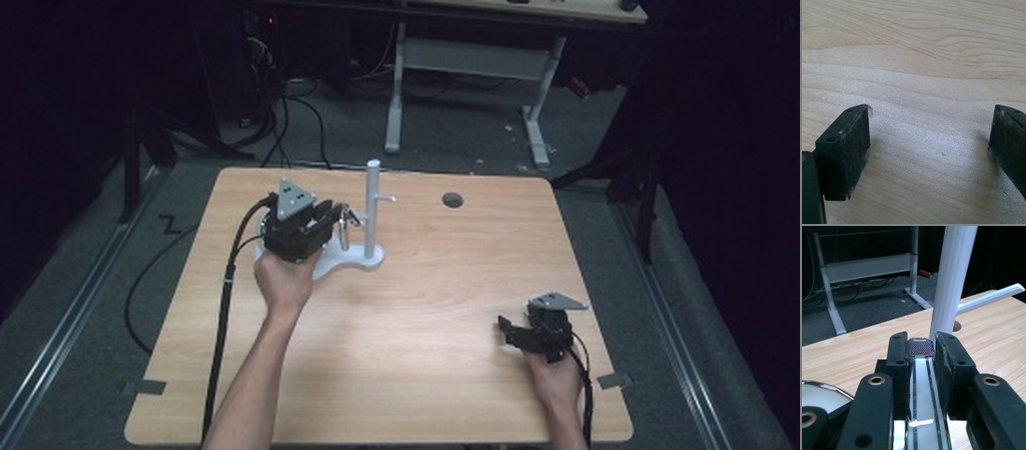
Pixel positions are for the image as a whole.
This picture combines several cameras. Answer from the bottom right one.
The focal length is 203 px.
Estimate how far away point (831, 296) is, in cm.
154.6
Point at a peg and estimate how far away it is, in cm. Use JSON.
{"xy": [990, 296], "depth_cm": 14.9}
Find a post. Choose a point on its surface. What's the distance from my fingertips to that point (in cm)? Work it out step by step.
Where the fingertips would meet: pixel (920, 349), depth ≈ 11.2 cm
Post: pixel (951, 277), depth ≈ 14.2 cm
Forward = object depth - fingertip depth = 14.2 - 11.2 = 3.0 cm
Right of the fingertips ≈ 2.5 cm
Down from the fingertips ≈ -4.9 cm
Straight-line distance = √(forward² + right² + down²) = √(3.0² + 2.5² + (-4.9)²) = 6.3 cm
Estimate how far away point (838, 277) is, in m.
1.499
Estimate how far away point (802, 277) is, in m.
1.638
